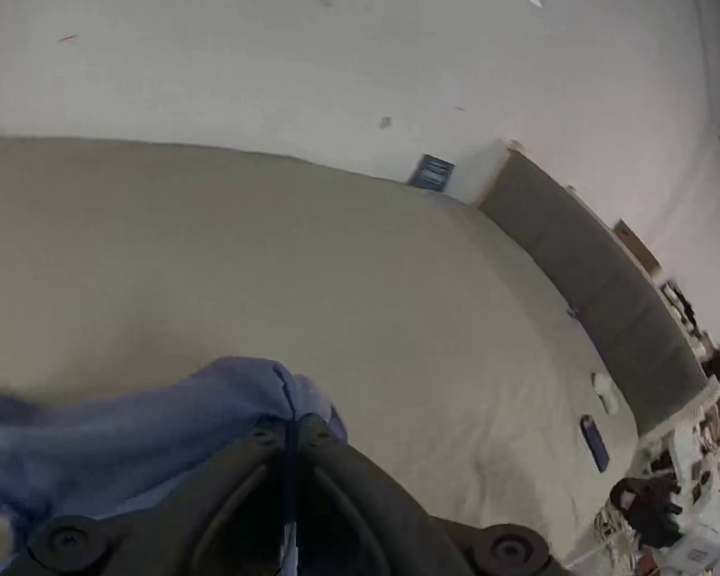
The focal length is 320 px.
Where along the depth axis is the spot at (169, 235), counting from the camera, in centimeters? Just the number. 45.3
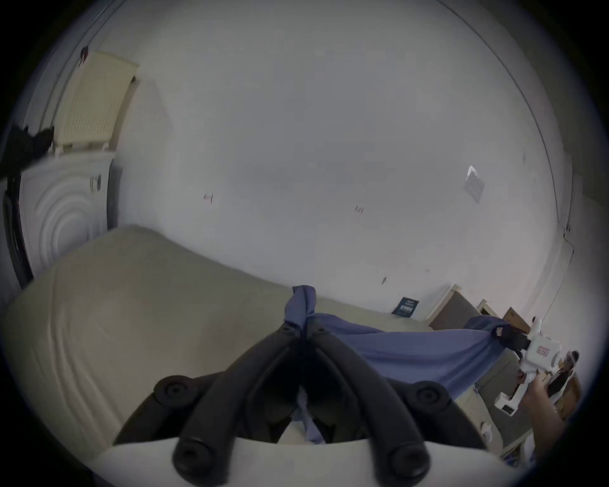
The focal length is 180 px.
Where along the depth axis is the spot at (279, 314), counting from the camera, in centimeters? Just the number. 64.4
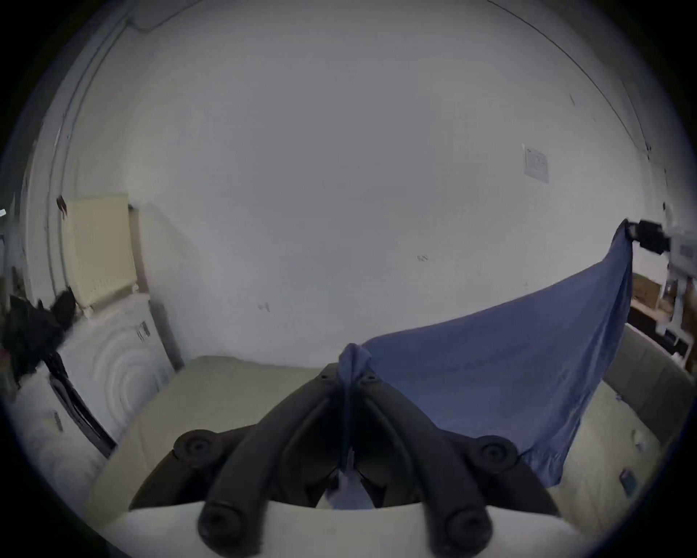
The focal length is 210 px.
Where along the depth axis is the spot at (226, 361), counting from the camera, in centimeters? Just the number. 81.7
